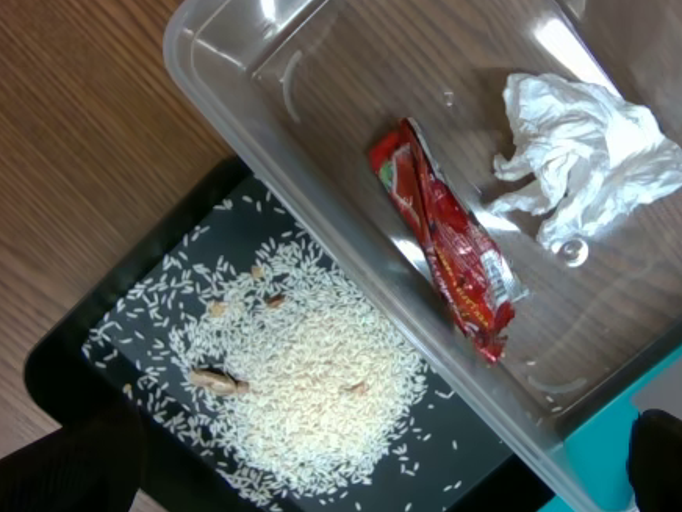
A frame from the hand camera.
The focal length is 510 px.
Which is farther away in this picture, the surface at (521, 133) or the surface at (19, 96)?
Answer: surface at (19, 96)
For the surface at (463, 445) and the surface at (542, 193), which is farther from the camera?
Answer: surface at (463, 445)
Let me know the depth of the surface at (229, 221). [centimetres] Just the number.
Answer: 30.2
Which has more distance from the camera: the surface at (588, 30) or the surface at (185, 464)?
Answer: surface at (185, 464)
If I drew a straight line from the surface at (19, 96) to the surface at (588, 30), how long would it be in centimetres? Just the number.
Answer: 31.9
